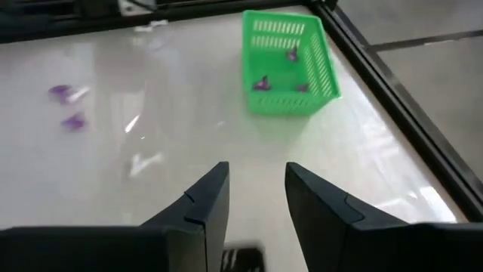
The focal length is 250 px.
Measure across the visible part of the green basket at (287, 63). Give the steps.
Real span ≈ 11.3 cm
Edge pixels: (243, 62), (331, 62)
Span in pixels = 331 - 243 = 88 px
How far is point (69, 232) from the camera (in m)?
0.04
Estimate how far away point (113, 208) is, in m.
0.25
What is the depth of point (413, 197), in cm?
28.8
